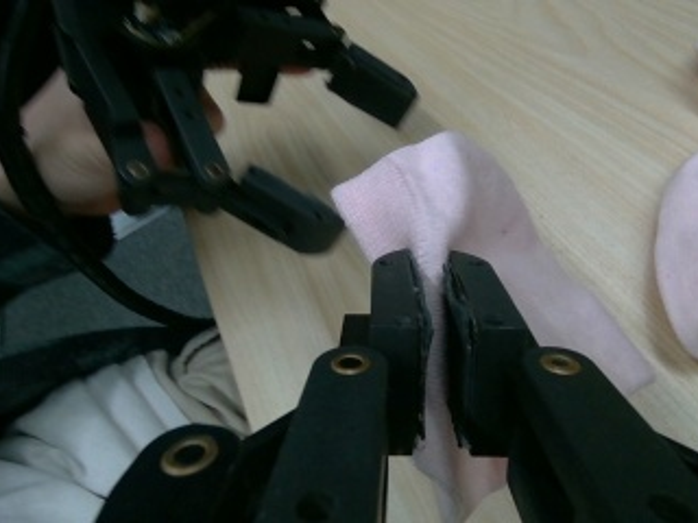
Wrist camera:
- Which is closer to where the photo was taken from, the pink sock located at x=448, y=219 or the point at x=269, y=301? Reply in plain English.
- Looking at the pink sock located at x=448, y=219 and the point at x=269, y=301, what sits nearer the lens is the pink sock located at x=448, y=219.
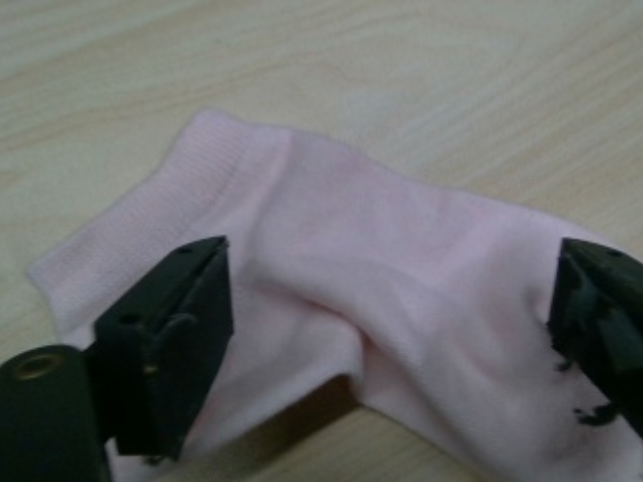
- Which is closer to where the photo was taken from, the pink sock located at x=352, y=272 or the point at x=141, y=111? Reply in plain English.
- Looking at the pink sock located at x=352, y=272 and the point at x=141, y=111, what sits nearer the lens is the pink sock located at x=352, y=272.
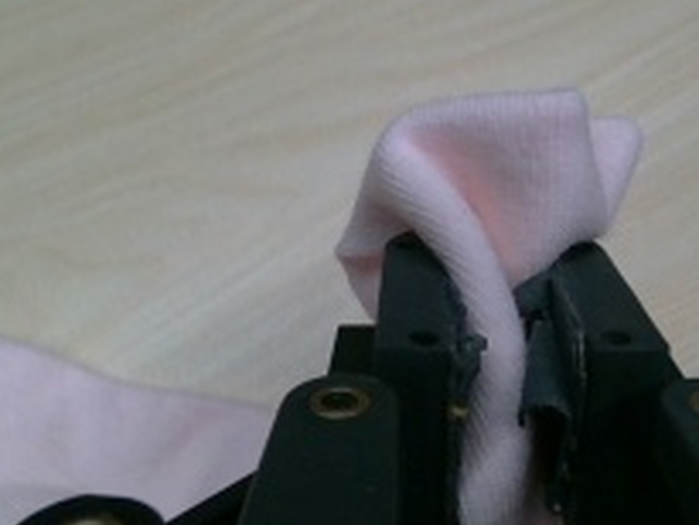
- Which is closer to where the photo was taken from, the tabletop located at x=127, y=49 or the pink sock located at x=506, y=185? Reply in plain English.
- Looking at the tabletop located at x=127, y=49 and the pink sock located at x=506, y=185, what sits nearer the lens is the pink sock.
